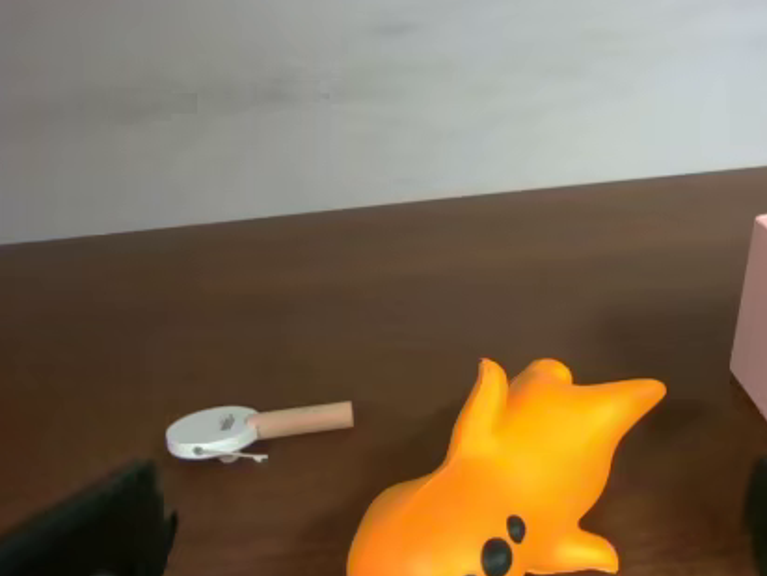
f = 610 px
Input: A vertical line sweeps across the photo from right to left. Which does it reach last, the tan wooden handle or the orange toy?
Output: the tan wooden handle
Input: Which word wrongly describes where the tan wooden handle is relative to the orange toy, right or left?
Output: right
